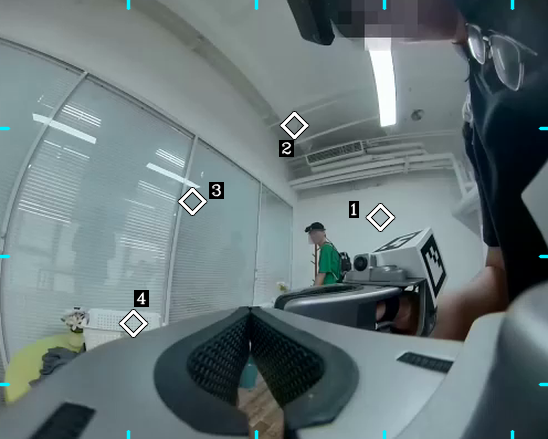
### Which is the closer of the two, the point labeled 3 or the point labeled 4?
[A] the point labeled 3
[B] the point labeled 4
B

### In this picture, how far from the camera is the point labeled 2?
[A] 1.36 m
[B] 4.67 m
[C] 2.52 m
C

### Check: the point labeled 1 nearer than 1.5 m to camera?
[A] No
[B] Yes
A

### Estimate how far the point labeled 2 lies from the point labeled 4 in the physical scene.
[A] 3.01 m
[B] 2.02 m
A

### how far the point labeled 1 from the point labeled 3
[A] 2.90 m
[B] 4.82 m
A

